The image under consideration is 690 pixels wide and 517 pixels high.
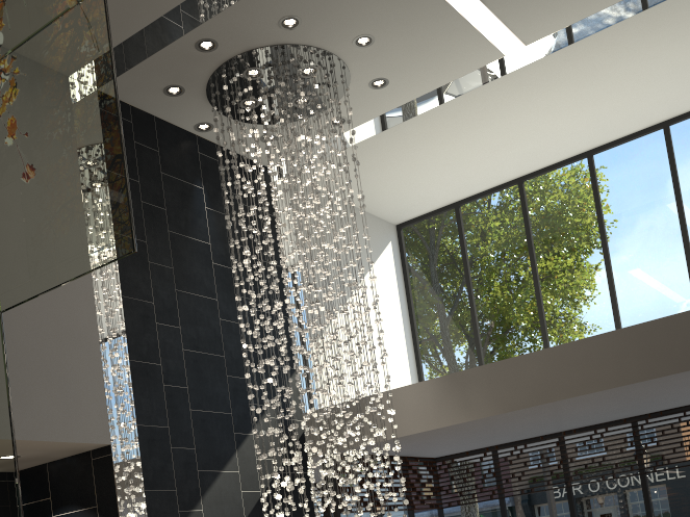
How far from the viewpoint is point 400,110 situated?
9.50 meters

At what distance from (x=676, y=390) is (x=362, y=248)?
172 inches

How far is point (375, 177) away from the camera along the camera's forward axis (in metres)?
10.9

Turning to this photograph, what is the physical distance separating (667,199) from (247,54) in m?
4.96

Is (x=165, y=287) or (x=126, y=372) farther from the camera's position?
(x=165, y=287)

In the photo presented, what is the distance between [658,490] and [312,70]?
5.67 metres

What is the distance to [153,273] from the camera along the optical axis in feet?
26.9

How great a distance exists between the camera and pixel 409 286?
1203cm

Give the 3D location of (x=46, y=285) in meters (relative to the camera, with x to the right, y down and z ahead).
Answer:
(-0.65, 0.06, 1.99)

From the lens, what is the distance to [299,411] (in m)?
9.32

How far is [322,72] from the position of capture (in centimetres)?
864

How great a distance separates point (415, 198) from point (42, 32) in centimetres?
957

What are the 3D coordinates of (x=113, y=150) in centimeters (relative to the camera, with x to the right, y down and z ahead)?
(-47, -21, 193)

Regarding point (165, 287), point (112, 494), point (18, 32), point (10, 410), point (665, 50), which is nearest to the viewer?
point (10, 410)

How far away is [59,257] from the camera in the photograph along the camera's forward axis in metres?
1.98

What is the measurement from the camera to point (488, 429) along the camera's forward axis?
927 cm

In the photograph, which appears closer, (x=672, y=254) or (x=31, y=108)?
(x=31, y=108)

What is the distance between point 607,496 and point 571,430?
87cm

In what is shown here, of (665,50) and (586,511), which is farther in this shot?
(586,511)

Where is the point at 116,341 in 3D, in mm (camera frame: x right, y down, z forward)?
(-1906, 682, 7545)

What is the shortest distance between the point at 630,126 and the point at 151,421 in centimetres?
629

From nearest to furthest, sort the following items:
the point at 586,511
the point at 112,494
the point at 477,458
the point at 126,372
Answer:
the point at 112,494 < the point at 126,372 < the point at 586,511 < the point at 477,458

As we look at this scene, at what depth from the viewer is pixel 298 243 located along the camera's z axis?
772cm
